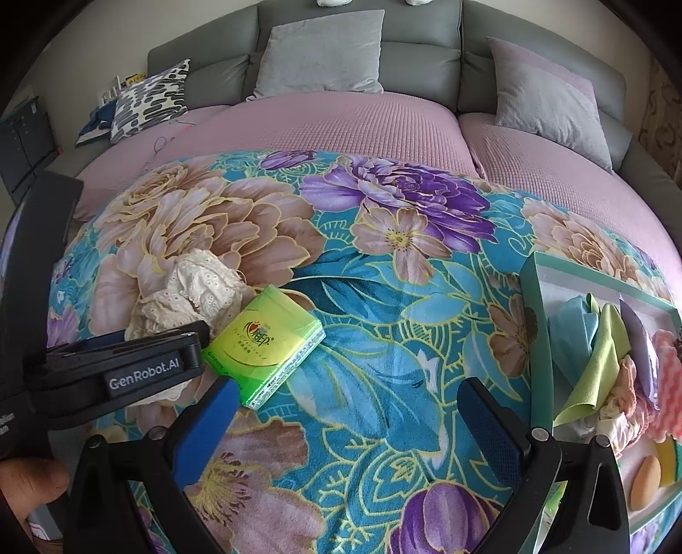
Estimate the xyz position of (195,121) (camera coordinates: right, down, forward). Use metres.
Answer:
(-0.506, -0.607, 0.623)

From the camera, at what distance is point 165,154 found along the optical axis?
43.0 centimetres

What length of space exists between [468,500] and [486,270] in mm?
172

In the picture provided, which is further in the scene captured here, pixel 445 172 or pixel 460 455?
pixel 445 172

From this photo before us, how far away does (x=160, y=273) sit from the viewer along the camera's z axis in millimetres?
199

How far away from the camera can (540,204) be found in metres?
0.256

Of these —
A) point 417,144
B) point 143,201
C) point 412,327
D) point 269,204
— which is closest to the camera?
point 412,327

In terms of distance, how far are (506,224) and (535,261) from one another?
0.084 metres

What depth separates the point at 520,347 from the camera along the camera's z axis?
156 millimetres

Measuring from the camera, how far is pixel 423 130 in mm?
388

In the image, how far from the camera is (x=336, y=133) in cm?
36.7

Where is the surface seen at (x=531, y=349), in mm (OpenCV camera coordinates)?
(131, 34, 149)

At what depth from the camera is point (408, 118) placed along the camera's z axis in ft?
1.374

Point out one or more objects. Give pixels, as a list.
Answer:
- sofa (422, 56)

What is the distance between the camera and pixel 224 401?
9.5cm

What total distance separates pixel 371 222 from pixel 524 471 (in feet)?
0.704

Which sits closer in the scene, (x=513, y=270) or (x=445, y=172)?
(x=513, y=270)

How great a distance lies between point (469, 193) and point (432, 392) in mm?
227
